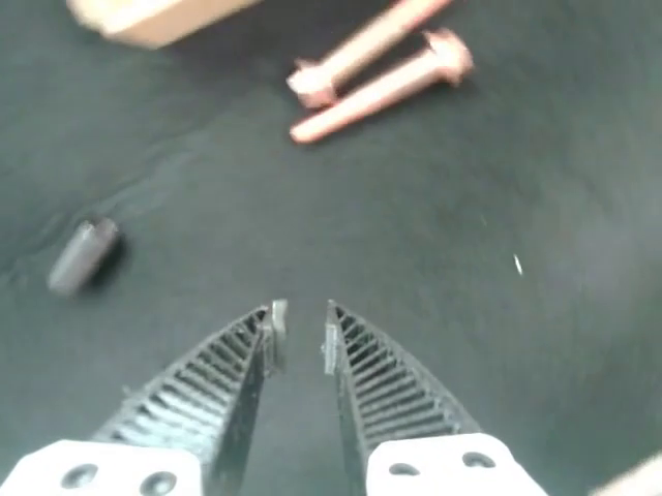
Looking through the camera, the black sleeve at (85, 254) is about 221 mm away.
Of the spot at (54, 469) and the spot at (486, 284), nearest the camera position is the spot at (54, 469).
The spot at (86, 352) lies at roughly 236 mm from the camera.
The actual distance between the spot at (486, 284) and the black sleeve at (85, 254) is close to 185 mm.
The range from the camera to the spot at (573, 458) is 228 mm.
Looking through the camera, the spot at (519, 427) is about 227 mm away.
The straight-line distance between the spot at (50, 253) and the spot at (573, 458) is 269 mm.
